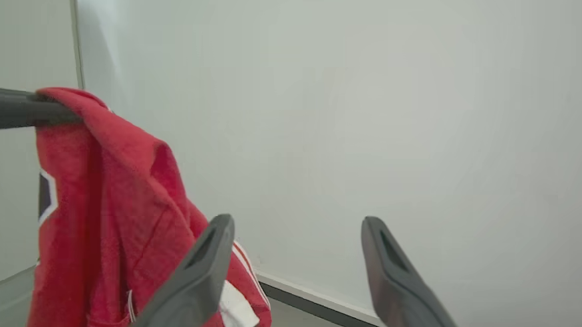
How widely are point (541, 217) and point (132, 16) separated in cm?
102.5

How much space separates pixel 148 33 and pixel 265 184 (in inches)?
19.16

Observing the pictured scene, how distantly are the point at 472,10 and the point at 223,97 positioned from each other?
0.539m

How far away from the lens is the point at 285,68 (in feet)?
2.364

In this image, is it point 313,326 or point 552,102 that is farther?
point 313,326

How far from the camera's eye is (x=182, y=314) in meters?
0.072

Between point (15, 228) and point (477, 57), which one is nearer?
point (477, 57)

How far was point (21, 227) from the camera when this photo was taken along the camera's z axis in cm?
73.6

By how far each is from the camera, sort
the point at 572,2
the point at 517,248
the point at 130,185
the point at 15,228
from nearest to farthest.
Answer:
the point at 130,185 → the point at 572,2 → the point at 517,248 → the point at 15,228

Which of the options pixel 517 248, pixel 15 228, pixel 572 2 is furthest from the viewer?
pixel 15 228

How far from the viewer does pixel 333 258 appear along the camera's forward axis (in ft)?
2.481

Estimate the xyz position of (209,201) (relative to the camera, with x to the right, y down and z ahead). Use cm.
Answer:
(-22.9, 10.6, 90.1)

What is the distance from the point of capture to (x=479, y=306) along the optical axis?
61.7 cm

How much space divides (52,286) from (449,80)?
2.019 ft

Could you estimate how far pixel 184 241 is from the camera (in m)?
0.168

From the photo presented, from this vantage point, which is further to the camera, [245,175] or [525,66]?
[245,175]

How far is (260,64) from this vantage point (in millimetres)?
746

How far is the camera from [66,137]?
165 mm

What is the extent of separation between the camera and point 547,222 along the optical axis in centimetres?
54.0

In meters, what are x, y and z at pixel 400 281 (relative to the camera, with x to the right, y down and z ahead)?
(0.026, 0.028, 0.073)

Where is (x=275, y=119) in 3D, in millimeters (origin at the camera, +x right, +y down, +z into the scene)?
(-36, -97, 755)

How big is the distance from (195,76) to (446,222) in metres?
0.669

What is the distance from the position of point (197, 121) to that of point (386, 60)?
0.490 m
